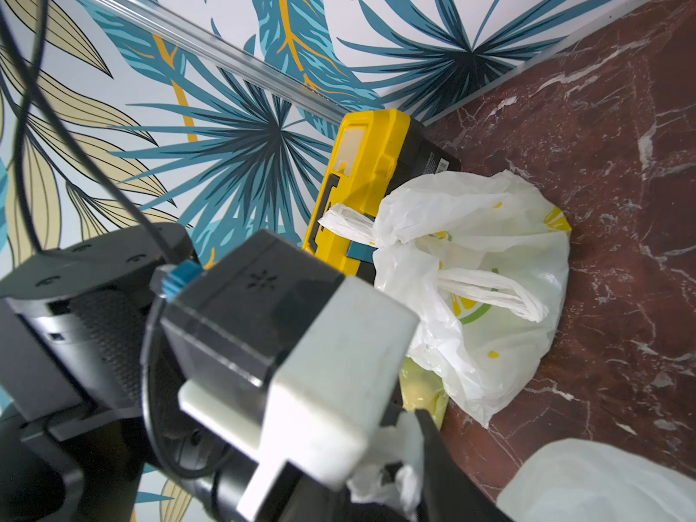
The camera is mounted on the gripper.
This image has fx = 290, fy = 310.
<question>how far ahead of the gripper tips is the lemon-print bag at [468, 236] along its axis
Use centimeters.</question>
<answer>22</answer>
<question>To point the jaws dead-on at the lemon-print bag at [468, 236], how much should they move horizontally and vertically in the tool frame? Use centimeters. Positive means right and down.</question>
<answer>[9, 3]</answer>
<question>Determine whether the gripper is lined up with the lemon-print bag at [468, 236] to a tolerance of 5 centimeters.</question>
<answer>no</answer>
